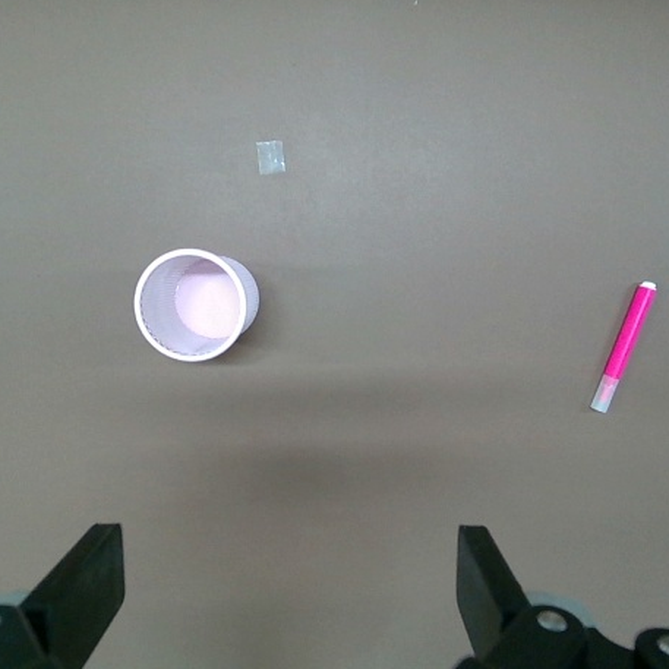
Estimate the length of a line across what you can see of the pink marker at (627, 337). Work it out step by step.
True size ≈ 12.8 cm
Edges: (599, 410), (649, 283)
Apparent size = √((649 - 599)² + (410 - 283)²) = 136 px
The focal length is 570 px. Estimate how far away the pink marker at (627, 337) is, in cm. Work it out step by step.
Depth = focal length · true size / apparent size = 570 · 12.8 / 136 = 53.6 cm
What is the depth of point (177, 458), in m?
0.56
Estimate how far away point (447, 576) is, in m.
0.57
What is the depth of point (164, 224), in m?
0.53
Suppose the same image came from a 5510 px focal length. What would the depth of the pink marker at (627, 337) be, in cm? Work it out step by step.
Depth = focal length · true size / apparent size = 5510 · 12.8 / 136 = 518.6 cm
